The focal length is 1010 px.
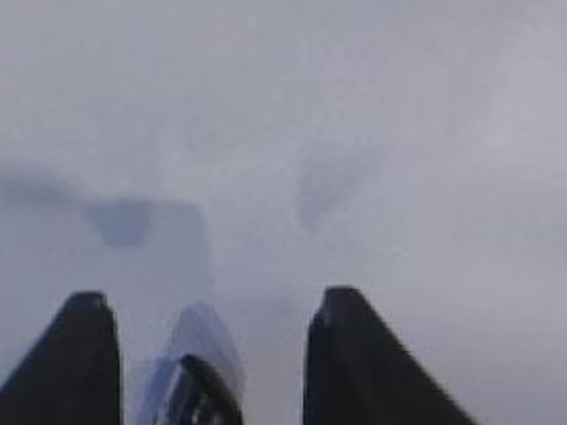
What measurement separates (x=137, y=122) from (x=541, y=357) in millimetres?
72

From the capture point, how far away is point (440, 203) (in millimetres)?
155

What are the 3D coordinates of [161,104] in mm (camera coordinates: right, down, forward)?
(-17, -16, 144)

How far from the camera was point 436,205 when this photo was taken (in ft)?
0.508

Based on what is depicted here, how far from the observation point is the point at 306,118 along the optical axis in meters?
0.149

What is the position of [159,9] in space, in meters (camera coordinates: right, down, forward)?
(-0.018, -0.029, 0.142)

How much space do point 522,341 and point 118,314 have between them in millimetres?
62

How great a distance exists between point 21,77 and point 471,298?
2.95 inches

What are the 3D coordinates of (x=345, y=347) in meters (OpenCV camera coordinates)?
(0.006, 0.013, 0.102)

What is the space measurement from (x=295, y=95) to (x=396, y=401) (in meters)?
0.065

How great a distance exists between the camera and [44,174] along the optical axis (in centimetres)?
14.2

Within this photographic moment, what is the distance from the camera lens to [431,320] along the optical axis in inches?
6.21

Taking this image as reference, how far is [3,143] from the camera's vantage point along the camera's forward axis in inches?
5.53

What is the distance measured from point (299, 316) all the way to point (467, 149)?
0.035 m

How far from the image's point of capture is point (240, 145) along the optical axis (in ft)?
0.483

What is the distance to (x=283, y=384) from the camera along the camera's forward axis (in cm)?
15.5

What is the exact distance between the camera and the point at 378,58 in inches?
5.88
